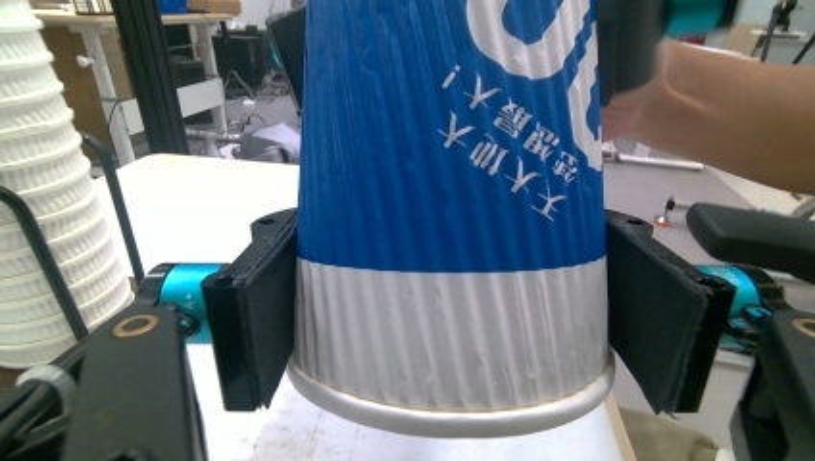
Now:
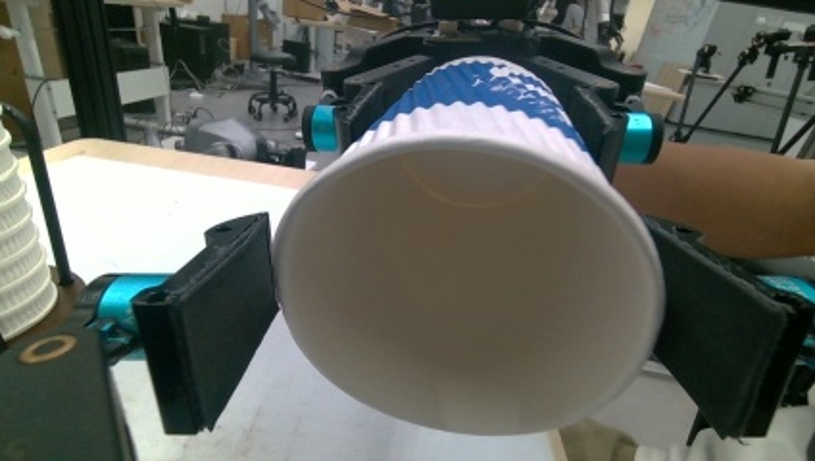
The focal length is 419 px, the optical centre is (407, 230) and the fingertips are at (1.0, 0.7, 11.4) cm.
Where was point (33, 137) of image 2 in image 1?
[107, 160]
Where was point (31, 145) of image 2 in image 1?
[109, 168]
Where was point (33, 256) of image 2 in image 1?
[106, 252]
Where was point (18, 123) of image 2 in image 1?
[94, 149]
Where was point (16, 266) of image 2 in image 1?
[91, 260]
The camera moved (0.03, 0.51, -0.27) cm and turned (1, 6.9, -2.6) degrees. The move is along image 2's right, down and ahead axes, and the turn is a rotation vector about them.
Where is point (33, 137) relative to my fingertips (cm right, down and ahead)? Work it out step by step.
Same point in image 1: (107, 160)
Lens distortion: small
Without the rotation = (107, 160) rotated by (-1, -6.9, 2.6) degrees = (28, 145)
Disparity in y = 145 - 137 = 8 px, too small to triangulate
Depth ≈ 23.7 cm
Right of the camera ≈ -21.4 cm
Down from the camera ≈ -5.3 cm
From the fingertips = (right, down, depth) - fingertips = (-21.4, -5.3, 23.7) - (1.0, 0.7, 11.4) = (-22.4, -6.0, 12.3) cm
Between the fingers? no
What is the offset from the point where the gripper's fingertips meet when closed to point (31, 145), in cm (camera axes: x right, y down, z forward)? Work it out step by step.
Same point in image 1: (109, 168)
Lens distortion: small
Without the rotation = (109, 168) rotated by (-1, -6.9, 2.6) degrees = (30, 154)
Disparity in y = 154 - 145 = 9 px, too small to triangulate
Depth ≈ 23.7 cm
Right of the camera ≈ -21.5 cm
Down from the camera ≈ -4.9 cm
From the fingertips = (right, down, depth) - fingertips = (-21.5, -4.9, 23.7) - (1.0, 0.7, 11.4) = (-22.5, -5.6, 12.3) cm
Between the fingers? no
